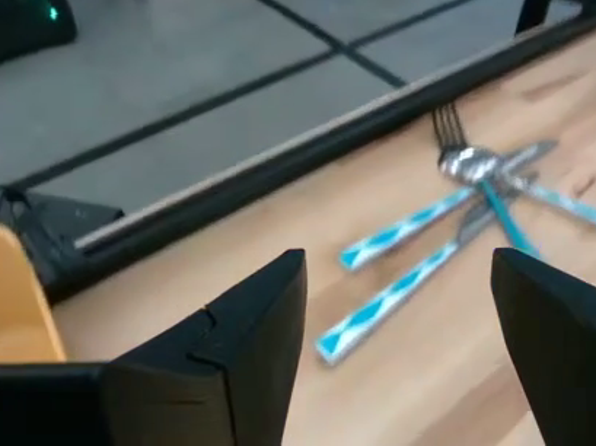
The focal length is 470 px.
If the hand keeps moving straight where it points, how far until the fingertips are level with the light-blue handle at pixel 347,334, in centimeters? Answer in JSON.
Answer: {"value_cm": 13.3}
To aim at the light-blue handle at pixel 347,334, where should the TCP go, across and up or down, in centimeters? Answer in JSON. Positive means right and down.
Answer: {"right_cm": -1.6, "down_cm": 11.9}
